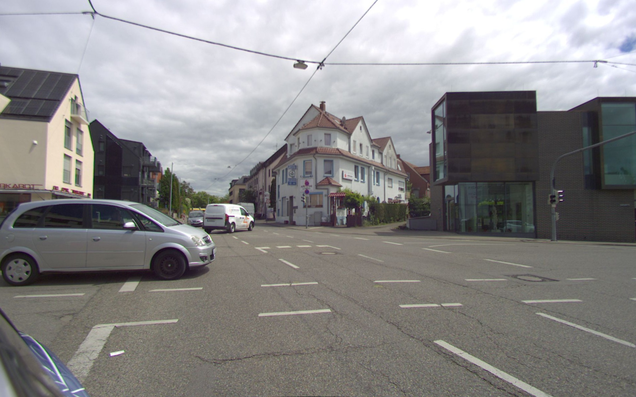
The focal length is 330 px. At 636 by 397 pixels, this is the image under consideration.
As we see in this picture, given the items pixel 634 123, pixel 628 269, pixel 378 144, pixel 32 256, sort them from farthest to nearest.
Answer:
pixel 378 144
pixel 634 123
pixel 628 269
pixel 32 256

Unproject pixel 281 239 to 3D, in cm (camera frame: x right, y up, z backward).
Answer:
(-154, -200, -1618)

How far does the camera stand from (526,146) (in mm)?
22628

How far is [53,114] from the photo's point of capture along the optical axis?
24.2m

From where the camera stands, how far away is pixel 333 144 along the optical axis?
116ft

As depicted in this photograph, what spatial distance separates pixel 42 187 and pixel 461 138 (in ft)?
96.6

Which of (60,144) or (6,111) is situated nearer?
(6,111)

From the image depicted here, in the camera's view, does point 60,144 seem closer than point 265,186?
Yes

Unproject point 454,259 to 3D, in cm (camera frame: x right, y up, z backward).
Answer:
(412, -175, -959)

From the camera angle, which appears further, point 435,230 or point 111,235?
point 435,230

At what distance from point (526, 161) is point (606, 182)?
17.4 feet

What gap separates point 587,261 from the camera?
31.1 feet

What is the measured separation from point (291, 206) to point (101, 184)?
907 inches

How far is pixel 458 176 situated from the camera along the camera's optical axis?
22.7 meters

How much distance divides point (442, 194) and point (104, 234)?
80.7ft

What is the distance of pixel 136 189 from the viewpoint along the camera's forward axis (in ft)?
134

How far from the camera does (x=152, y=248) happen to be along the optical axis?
644 centimetres

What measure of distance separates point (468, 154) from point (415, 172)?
42964 millimetres

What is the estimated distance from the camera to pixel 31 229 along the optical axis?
607cm

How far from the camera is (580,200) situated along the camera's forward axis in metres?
22.7

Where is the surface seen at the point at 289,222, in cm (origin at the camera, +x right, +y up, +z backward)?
(-275, -284, -3872)

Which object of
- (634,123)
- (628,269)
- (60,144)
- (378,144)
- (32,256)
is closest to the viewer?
(32,256)

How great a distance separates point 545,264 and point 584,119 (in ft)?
67.4
